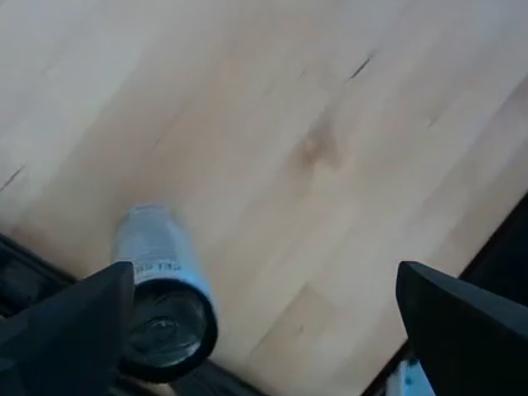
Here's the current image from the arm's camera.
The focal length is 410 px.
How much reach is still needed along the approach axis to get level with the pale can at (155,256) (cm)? approximately 9.3 cm
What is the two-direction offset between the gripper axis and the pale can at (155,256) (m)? left: 0.046 m; down: 0.041 m
